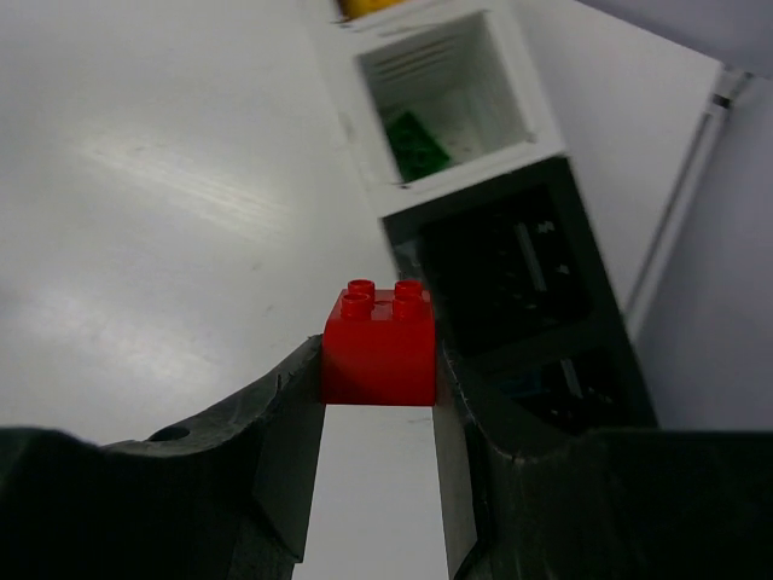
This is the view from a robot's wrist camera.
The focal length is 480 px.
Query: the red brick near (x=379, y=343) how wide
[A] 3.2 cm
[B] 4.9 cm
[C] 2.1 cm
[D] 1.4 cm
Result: A
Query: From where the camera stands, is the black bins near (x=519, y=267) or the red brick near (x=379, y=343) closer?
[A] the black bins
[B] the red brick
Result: B
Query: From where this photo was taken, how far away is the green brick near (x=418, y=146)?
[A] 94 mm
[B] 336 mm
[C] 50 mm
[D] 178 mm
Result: B
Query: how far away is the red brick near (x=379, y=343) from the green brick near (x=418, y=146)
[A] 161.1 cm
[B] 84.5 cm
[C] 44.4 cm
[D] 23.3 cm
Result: D
